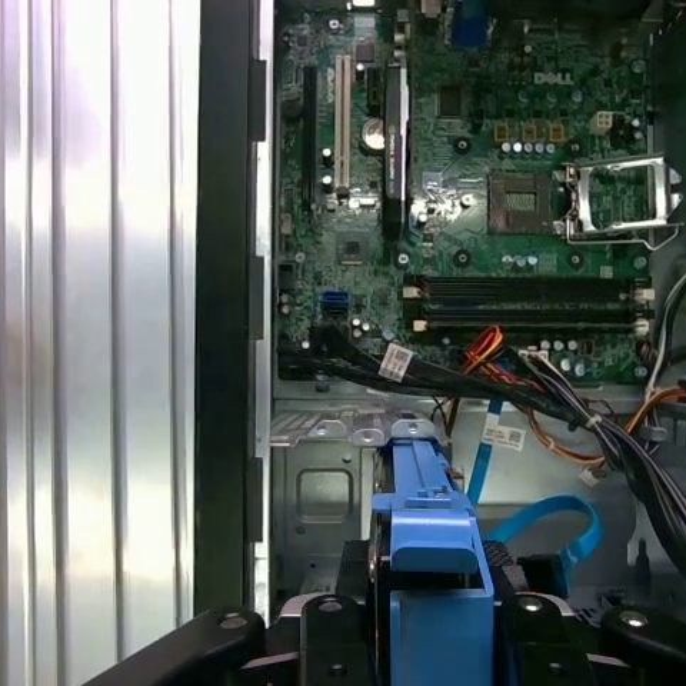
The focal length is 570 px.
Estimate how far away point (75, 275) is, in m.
0.382
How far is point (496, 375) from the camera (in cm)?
31.6
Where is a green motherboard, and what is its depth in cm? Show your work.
Pixel: (493, 115)
Endpoints: (461, 351), (464, 48)
Size in the image = √((464 - 461)² + (351 - 48)²) = 303 px
Physical size ≈ 20.2 cm
Depth = focal length × physical size / size in the image = 570 × 20.2 / 303 = 38.0 cm
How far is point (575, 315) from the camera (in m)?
0.364
